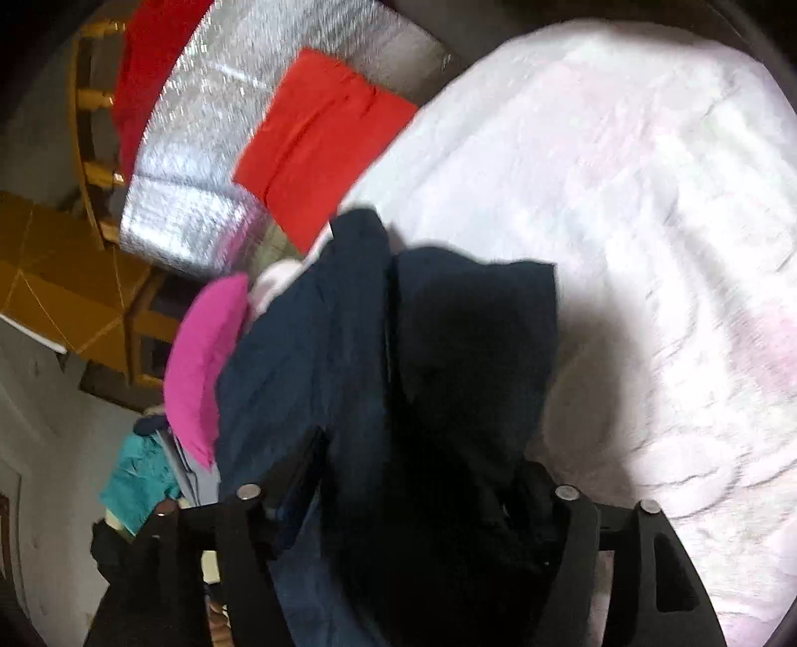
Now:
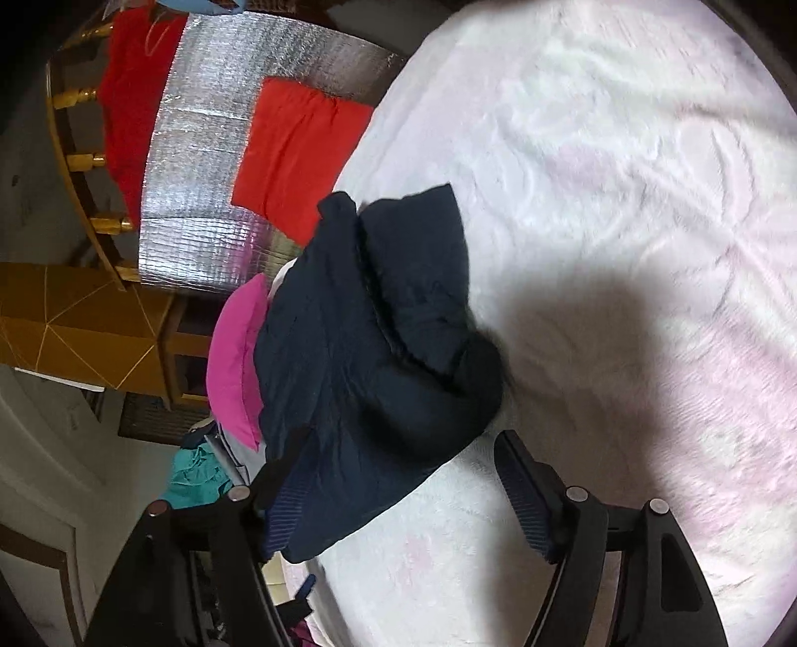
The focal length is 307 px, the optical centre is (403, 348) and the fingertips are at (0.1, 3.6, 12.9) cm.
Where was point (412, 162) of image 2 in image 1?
[485, 193]
